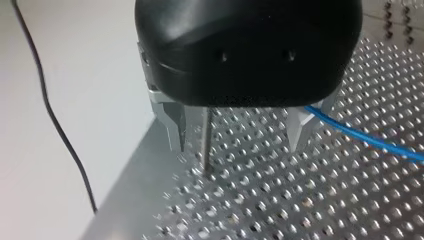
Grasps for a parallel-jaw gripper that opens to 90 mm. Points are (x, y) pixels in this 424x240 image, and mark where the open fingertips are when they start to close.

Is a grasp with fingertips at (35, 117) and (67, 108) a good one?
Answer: Yes

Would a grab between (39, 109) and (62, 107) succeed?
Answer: Yes

